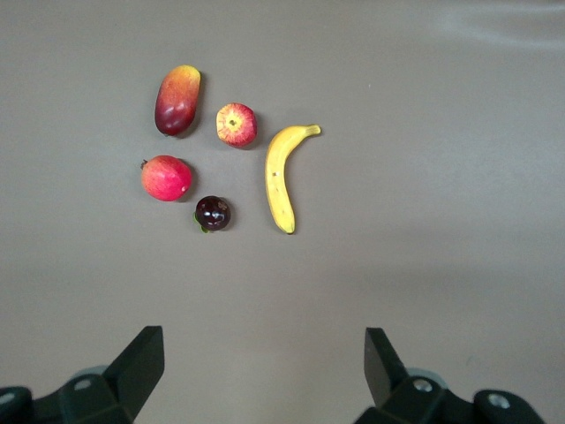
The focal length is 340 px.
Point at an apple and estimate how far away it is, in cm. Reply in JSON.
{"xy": [237, 124], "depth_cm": 54.7}
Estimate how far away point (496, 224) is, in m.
0.600
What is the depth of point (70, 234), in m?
0.636
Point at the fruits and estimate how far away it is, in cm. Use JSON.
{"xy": [213, 213], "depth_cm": 57.4}
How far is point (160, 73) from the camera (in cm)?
60.8
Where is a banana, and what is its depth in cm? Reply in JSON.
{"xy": [281, 177], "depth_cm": 57.9}
